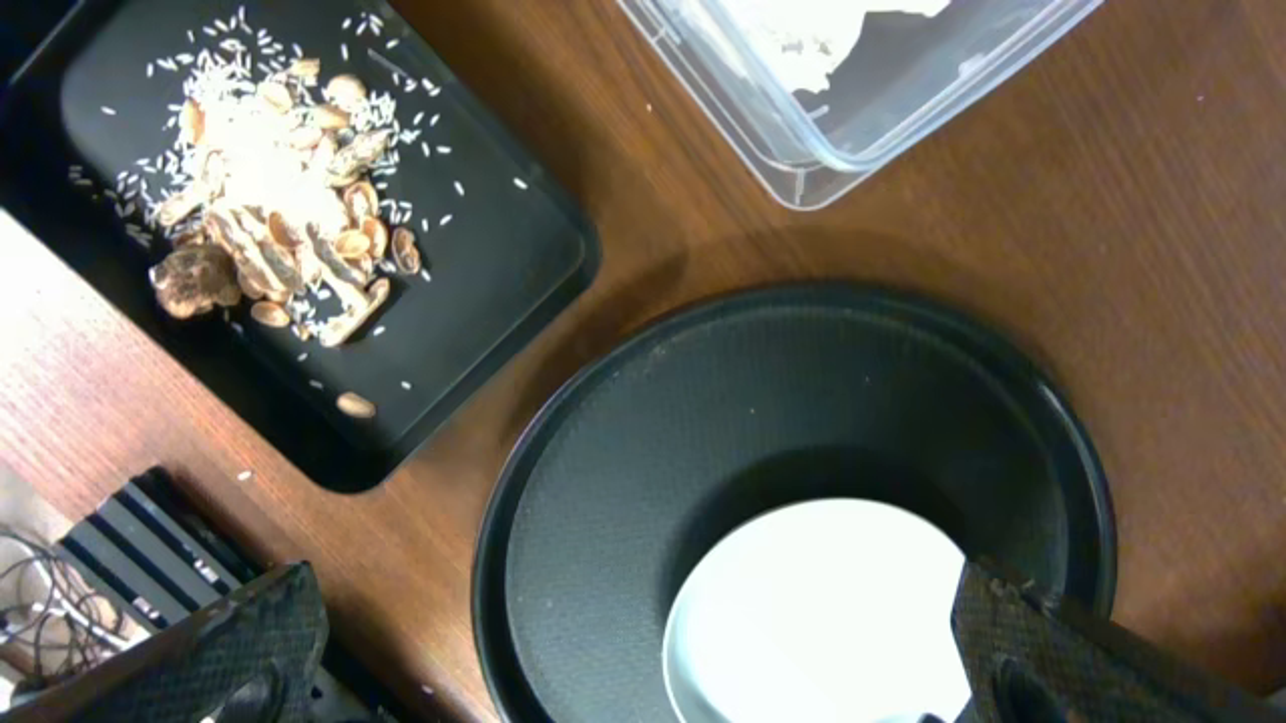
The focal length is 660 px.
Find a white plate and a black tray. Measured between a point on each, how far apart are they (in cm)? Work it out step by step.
White plate: at (810, 639), depth ~ 38.4 cm
Black tray: at (824, 390), depth ~ 35.9 cm
Difference in the image plane ~ 14.9 cm
Depth difference = 38.4 - 35.9 = 2.5 cm
Straight-line distance = sqrt(difference in the image plane**2 + depth difference**2) = sqrt(14.9**2 + 2.5**2) = 15.1 cm
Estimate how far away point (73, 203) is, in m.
0.319
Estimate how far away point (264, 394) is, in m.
0.334
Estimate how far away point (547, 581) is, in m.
0.376
